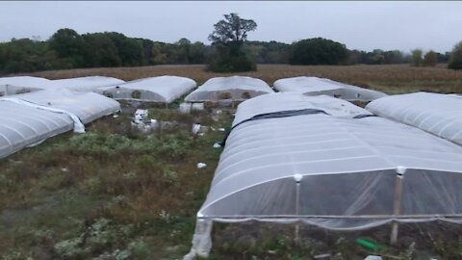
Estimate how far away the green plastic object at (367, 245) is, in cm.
493.4
